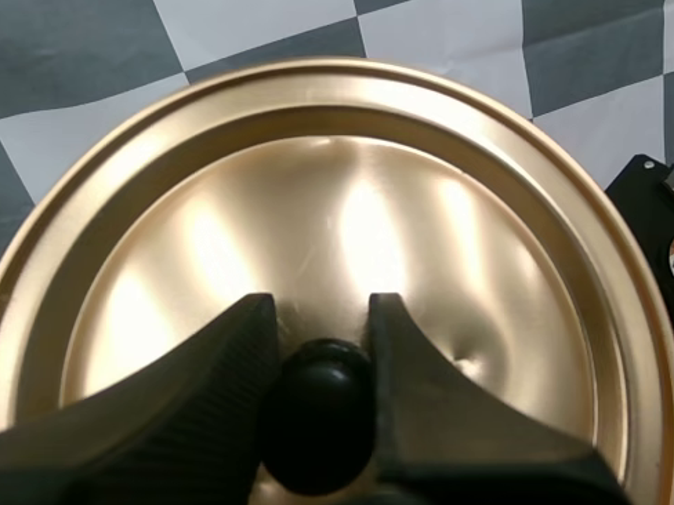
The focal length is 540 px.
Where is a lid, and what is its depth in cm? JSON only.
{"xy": [326, 182], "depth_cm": 14.8}
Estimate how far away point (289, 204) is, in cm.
14.7
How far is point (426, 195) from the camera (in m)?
0.148
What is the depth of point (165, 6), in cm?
42.5
